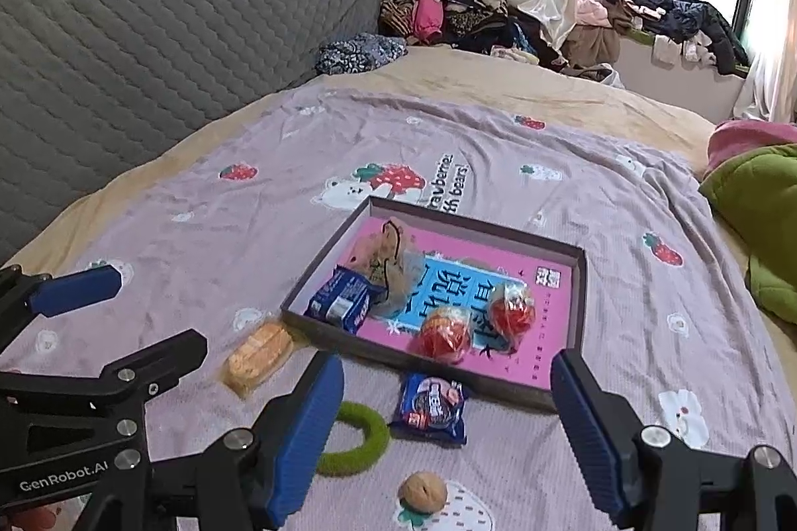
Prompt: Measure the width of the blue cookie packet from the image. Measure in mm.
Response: Around 56 millimetres

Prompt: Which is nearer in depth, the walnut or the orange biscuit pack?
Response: The walnut

